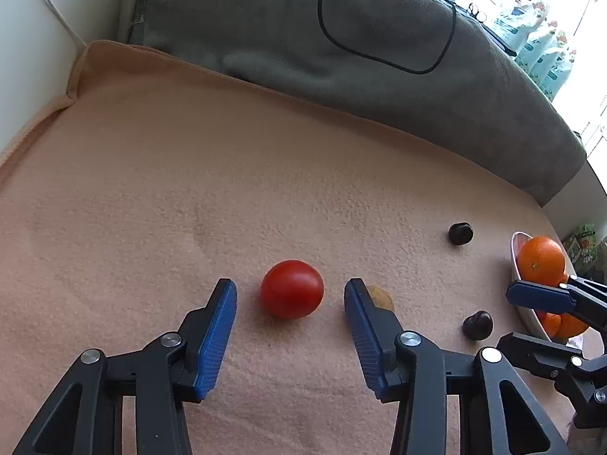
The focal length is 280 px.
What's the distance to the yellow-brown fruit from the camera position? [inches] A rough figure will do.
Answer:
The yellow-brown fruit has a depth from the camera of 6in.
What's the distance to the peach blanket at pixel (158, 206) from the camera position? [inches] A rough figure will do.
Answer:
The peach blanket has a depth from the camera of 6in.
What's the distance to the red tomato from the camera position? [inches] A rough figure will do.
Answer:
The red tomato has a depth from the camera of 5in.
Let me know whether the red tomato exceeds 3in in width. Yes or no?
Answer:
no
